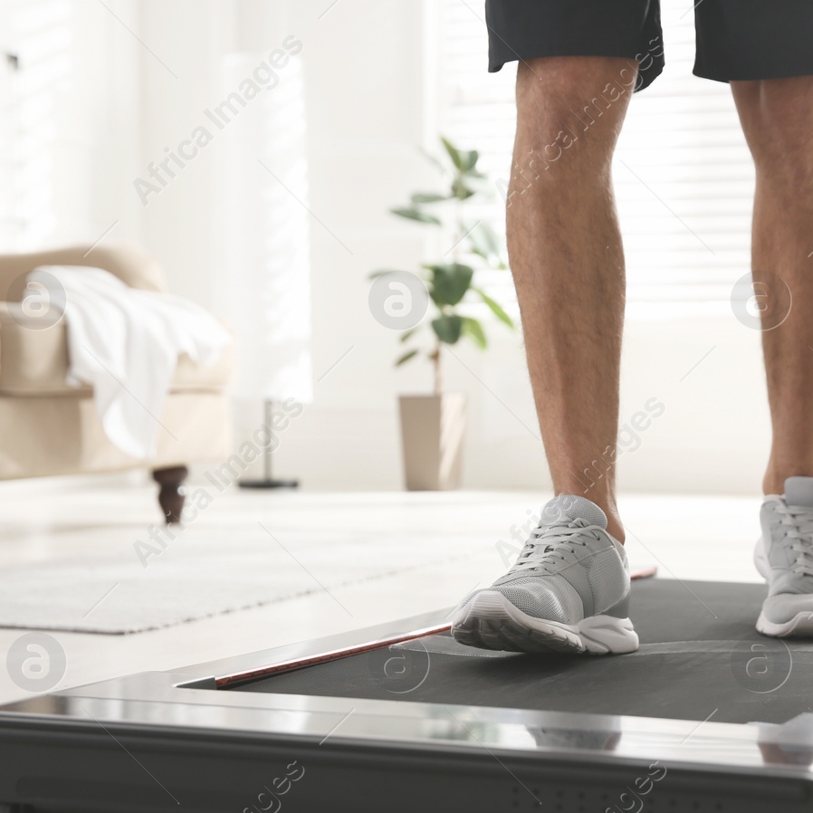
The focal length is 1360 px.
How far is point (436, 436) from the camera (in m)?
4.57
